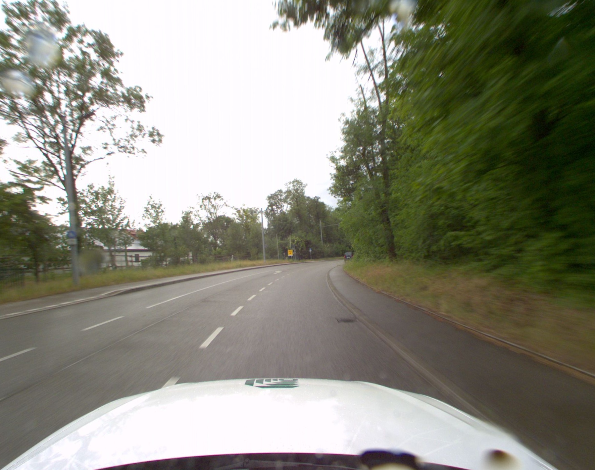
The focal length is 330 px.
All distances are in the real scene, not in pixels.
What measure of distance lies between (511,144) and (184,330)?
21.0 ft

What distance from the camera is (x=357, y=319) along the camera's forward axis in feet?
25.8

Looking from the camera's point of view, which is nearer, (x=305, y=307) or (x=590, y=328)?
(x=590, y=328)

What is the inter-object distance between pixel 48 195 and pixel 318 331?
14.2m

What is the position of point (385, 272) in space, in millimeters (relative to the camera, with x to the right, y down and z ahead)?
(3446, 1510, 13420)

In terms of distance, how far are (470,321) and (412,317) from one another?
1.35m

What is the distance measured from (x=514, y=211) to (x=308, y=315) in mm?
4745

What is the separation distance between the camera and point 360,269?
17733 millimetres

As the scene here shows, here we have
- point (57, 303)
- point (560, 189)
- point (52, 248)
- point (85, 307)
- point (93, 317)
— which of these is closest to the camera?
point (560, 189)

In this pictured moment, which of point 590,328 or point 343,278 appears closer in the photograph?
point 590,328

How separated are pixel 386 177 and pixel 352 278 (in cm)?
535

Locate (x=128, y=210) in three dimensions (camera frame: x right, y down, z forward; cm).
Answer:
(-1533, -216, 2820)

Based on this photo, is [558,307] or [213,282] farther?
[213,282]

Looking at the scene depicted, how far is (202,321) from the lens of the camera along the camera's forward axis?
7288 millimetres

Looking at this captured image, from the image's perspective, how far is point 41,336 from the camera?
5.71 m

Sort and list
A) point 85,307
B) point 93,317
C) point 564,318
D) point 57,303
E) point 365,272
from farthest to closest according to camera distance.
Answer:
point 365,272, point 57,303, point 85,307, point 93,317, point 564,318

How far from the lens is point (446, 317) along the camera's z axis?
6594 millimetres

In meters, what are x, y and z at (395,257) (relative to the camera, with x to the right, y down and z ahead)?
(4.49, 1.07, 15.78)

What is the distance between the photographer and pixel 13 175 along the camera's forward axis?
12.4 m

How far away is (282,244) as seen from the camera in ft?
256

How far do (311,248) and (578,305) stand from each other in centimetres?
7002

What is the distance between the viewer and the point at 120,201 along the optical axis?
89.6 ft

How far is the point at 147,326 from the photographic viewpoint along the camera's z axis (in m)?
6.65
